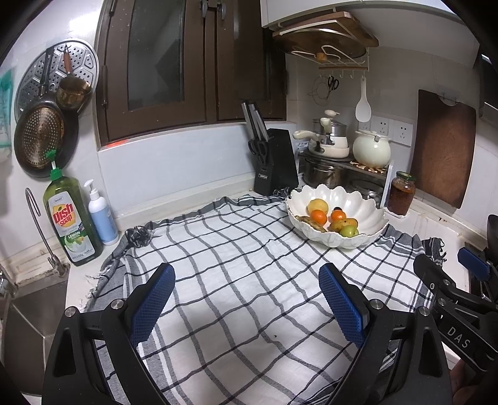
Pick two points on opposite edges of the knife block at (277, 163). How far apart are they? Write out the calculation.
Actual span ~ 21.6 cm
Edge pixels: (275, 190), (282, 129)
Span in pixels = sqrt((282 - 275)**2 + (190 - 129)**2) = 61 px
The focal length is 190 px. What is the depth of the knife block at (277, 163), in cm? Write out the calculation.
Distance from the camera = focal length * actual span / span in pixels = 190 * 21.6 / 61 = 67.3 cm
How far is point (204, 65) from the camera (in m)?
0.517
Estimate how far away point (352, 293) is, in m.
0.075
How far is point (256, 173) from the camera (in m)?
0.695
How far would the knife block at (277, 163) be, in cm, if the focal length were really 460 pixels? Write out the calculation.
Distance from the camera = focal length * actual span / span in pixels = 460 * 21.6 / 61 = 162.9 cm
